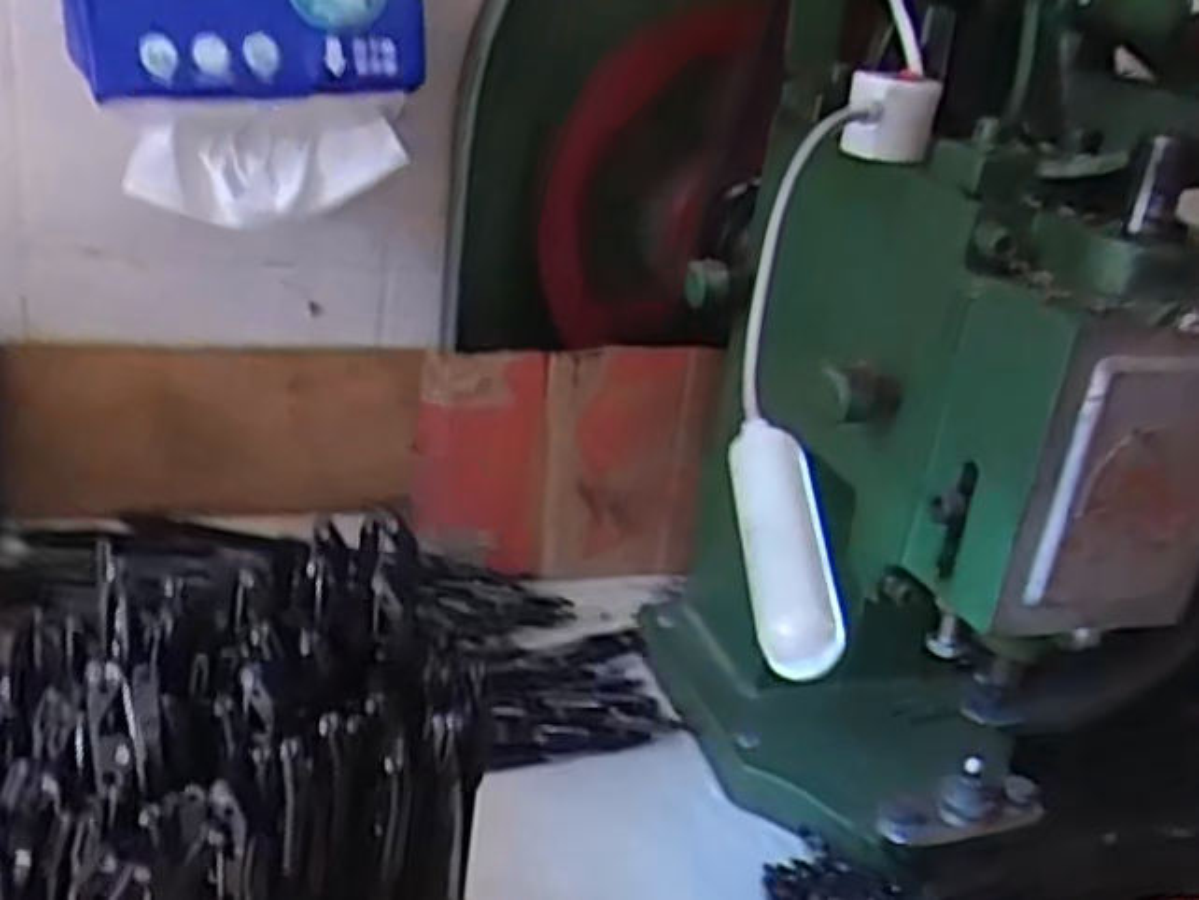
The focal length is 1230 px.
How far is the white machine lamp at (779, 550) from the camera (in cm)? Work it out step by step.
Endpoints: (758, 417), (811, 680)
Real size ≈ 8.0 cm
Size in pixels = √((811 − 758)² + (680 − 417)²) = 268 px
Distance = focal length × real size / size in pixels = 1230 × 8.0 / 268 = 36.7 cm
